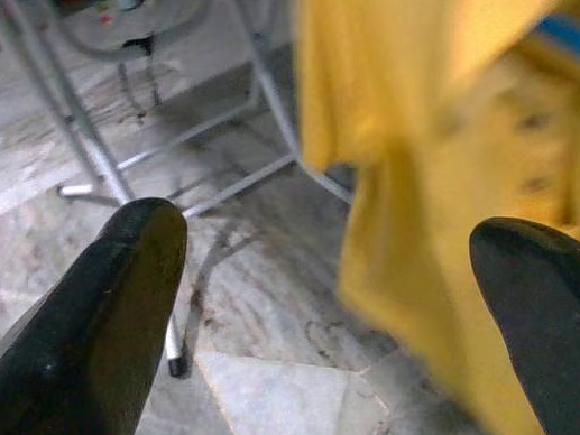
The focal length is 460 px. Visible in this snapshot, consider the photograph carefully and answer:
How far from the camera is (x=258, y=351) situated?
781 millimetres

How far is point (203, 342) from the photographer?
2.623 ft

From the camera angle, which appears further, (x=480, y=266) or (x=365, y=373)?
(x=365, y=373)

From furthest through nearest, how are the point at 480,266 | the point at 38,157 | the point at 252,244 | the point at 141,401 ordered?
the point at 38,157, the point at 252,244, the point at 480,266, the point at 141,401

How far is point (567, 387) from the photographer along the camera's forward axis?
0.229 feet

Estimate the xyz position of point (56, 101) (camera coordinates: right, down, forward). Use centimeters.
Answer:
(-33.3, -16.6, 64.5)

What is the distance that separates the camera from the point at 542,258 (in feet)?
0.25

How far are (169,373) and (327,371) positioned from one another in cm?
26.1

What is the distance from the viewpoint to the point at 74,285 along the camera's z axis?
0.215ft

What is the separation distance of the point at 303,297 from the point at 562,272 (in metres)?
0.77

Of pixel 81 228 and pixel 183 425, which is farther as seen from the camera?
pixel 81 228

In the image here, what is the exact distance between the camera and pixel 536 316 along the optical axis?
77mm

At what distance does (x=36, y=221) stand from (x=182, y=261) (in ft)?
3.47

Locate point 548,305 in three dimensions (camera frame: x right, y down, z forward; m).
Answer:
(0.043, 0.015, 0.074)

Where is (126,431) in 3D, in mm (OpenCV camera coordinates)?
(-26, 34, 73)

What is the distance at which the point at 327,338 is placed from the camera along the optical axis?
781 millimetres

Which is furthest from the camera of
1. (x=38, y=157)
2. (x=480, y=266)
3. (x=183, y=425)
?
(x=38, y=157)

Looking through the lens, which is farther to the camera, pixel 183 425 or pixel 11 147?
pixel 11 147

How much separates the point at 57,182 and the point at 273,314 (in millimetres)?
638

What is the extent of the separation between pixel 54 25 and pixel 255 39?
30.9 cm

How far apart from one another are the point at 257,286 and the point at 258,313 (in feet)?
0.18

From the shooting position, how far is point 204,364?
77.6 cm

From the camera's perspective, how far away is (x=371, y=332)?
0.78 metres
